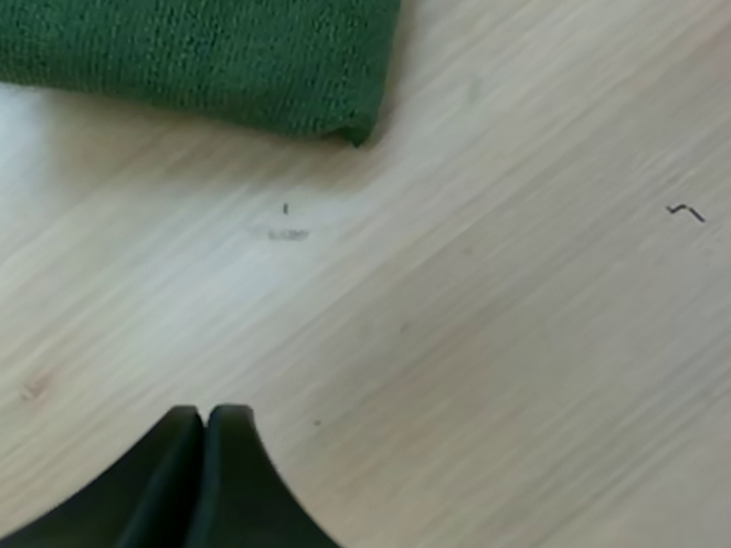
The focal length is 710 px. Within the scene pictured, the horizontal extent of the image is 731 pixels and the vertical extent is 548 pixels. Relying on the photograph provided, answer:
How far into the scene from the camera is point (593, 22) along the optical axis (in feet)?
0.725

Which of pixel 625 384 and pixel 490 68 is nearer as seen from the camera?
pixel 625 384

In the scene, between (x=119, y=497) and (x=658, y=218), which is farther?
(x=658, y=218)

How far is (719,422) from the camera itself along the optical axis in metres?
0.189

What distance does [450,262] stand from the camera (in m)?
0.206

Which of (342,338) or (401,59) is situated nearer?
(342,338)

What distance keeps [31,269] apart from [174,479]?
15.4 centimetres

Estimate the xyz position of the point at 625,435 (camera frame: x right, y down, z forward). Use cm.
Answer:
(6.6, 4.1, 19.0)

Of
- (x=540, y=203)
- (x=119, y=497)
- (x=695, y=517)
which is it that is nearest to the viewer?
(x=119, y=497)

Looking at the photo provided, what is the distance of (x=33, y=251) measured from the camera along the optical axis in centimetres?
21.8

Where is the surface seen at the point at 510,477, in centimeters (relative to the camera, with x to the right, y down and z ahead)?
(3.7, 5.3, 19.0)

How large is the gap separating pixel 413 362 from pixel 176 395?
6.9 cm

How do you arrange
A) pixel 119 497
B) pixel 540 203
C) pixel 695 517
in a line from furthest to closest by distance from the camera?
pixel 540 203 > pixel 695 517 > pixel 119 497

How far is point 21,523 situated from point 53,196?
0.331 ft

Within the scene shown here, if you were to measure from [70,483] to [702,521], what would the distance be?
6.58 inches

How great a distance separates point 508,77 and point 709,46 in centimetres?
5.8

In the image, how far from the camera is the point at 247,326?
0.206 metres

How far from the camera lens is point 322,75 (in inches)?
7.99

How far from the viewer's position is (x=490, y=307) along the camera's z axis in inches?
7.93

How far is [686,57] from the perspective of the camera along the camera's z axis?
0.215 metres

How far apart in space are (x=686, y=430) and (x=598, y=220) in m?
0.059

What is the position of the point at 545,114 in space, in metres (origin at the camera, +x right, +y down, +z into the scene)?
(0.053, -0.048, 0.214)

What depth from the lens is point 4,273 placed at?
21.7 centimetres
